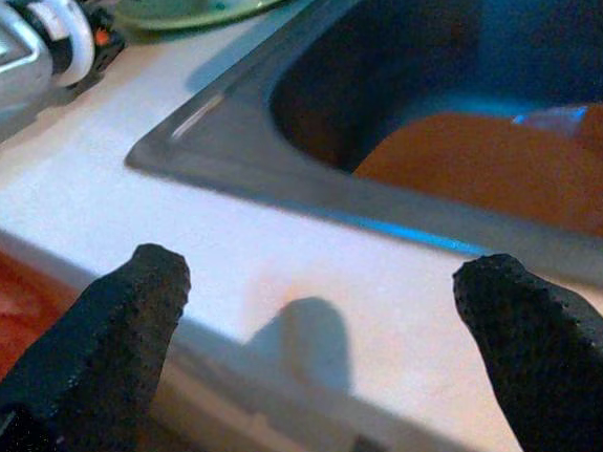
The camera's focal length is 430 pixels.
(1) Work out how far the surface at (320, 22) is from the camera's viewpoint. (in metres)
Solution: 0.352
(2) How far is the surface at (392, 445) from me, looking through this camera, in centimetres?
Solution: 14.3
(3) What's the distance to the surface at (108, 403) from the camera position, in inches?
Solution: 2.5
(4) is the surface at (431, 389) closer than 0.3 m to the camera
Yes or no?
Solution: Yes
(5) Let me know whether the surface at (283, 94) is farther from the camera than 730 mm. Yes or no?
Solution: No
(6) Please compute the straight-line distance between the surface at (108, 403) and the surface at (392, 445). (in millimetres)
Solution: 111
